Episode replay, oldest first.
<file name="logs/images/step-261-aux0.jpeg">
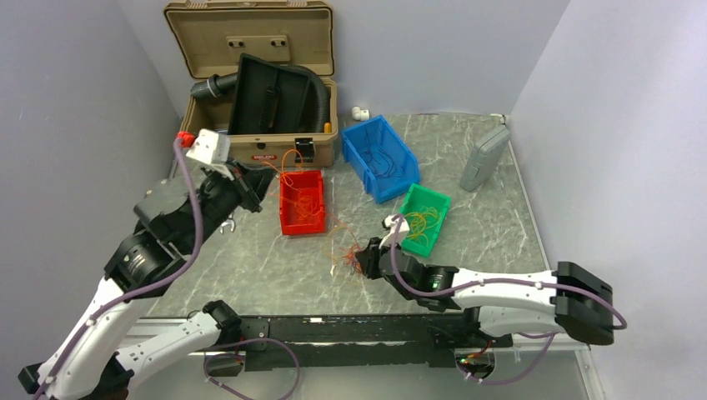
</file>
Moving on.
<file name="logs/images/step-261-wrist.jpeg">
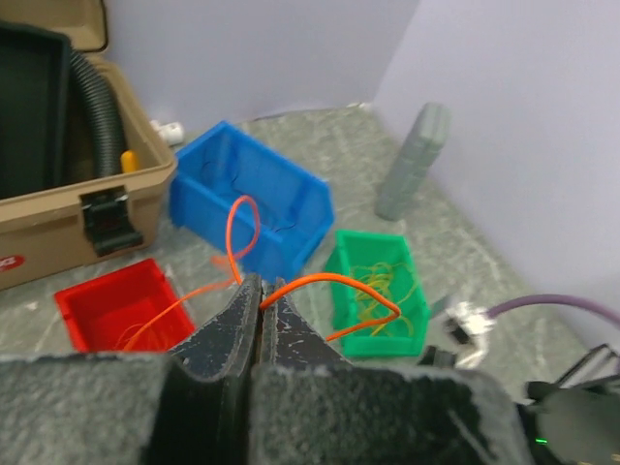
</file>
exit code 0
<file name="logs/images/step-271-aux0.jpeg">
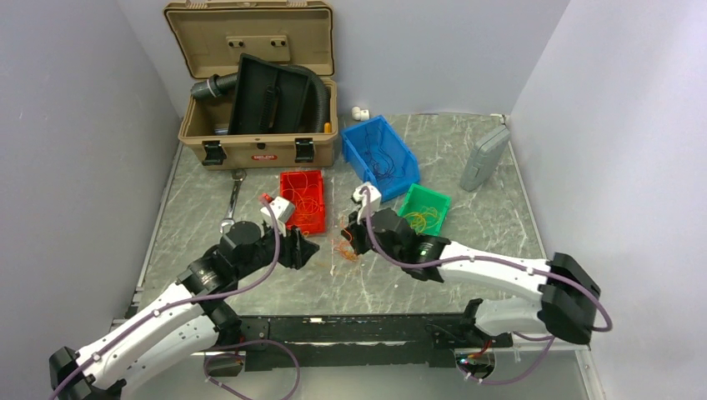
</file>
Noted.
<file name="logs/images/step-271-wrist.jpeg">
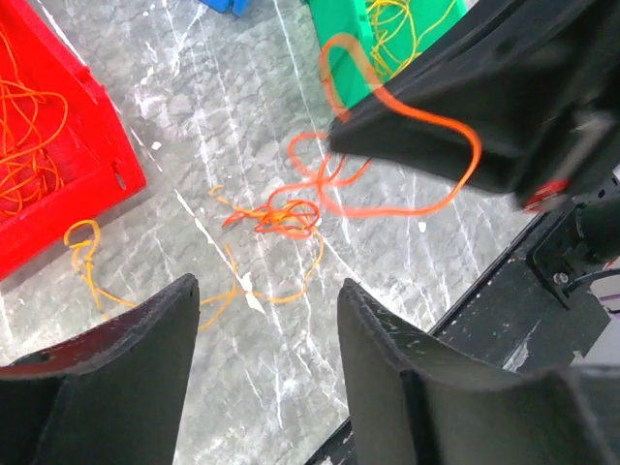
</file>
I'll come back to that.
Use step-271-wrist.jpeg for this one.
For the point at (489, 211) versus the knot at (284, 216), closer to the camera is the knot at (284, 216).
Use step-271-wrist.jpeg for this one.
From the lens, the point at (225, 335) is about 298 mm away.
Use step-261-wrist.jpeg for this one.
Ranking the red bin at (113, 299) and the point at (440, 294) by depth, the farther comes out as the point at (440, 294).
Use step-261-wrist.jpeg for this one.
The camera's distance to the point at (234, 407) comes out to 53 mm.
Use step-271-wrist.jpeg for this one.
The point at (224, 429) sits 280 mm from the camera.
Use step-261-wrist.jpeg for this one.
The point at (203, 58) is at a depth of 708 mm.
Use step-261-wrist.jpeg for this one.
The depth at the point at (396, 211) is 787 mm.
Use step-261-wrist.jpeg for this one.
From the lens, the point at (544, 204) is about 792 mm away.
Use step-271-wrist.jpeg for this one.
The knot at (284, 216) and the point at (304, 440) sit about 169 mm from each other.
